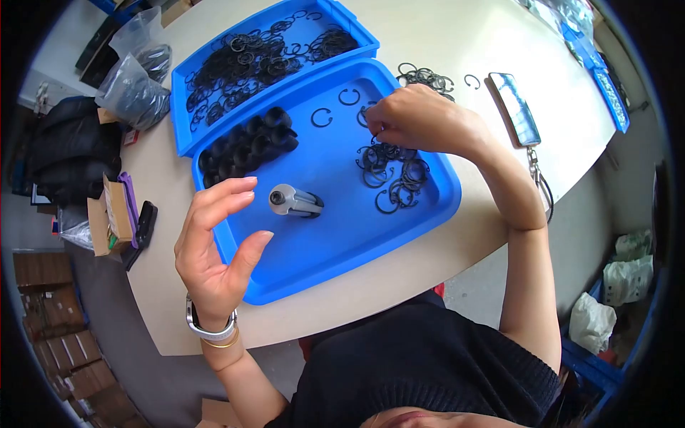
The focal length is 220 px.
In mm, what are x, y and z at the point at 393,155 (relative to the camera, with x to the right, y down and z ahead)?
(88, -81, 316)

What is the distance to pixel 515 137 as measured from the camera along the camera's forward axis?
0.951ft

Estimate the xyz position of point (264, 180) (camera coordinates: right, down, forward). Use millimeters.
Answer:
(-116, -46, 344)

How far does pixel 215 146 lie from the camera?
0.328 metres

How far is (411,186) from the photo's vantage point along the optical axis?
1.038 feet

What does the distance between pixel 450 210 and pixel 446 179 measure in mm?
45

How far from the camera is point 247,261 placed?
0.161m

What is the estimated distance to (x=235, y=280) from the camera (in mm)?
159

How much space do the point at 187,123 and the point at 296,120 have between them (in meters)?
0.259

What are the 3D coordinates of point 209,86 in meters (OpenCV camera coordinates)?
(-0.277, -0.271, 0.371)

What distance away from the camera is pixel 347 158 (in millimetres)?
329

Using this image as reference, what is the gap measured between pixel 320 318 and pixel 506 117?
0.497m

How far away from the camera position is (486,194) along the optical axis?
29.7 cm

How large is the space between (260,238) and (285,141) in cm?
21.0

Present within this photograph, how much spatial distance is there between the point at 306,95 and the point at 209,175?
0.217 metres

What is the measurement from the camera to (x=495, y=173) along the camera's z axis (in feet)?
0.611

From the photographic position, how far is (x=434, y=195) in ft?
1.025

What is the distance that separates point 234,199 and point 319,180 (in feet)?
0.666
